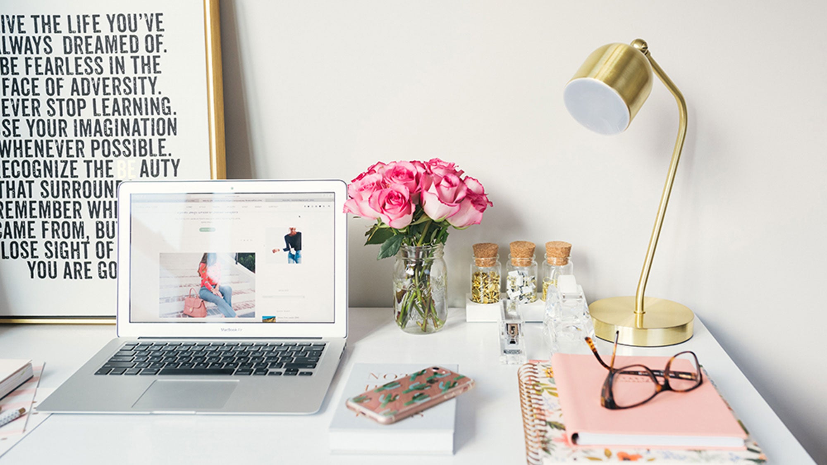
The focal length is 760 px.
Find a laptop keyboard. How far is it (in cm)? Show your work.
Pixel: (214, 359)
Edge pixels: (95, 372), (320, 356)
Size in pixels = √((320 − 95)² + (372 − 356)²) = 226 px
True size ≈ 28.0 cm
Distance from the camera = focal length × true size ÷ size in pixels = 760 × 28.0 ÷ 226 = 94.2 cm
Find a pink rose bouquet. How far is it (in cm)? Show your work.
Pixel: (414, 203)
Edge pixels: (345, 206), (487, 198)
Size in pixels = √((487 − 345)² + (206 − 198)²) = 142 px
True size ≈ 18.4 cm
Distance from the camera = focal length × true size ÷ size in pixels = 760 × 18.4 ÷ 142 = 98.5 cm
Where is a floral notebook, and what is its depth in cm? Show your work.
Pixel: (562, 452)
Edge pixels: (522, 413), (763, 462)
Size in pixels = √((763 − 522)² + (462 − 413)²) = 246 px
True size ≈ 24.5 cm
Distance from the camera = focal length × true size ÷ size in pixels = 760 × 24.5 ÷ 246 = 75.7 cm
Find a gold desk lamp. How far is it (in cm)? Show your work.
Pixel: (613, 113)
Edge pixels: (613, 44), (647, 344)
Size in pixels = √((647 − 613)² + (344 − 44)²) = 302 px
True size ≈ 36.7 cm
Distance from the camera = focal length × true size ÷ size in pixels = 760 × 36.7 ÷ 302 = 92.4 cm
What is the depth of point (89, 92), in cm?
109.2
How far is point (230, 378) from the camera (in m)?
0.90
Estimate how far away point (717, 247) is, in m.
1.11
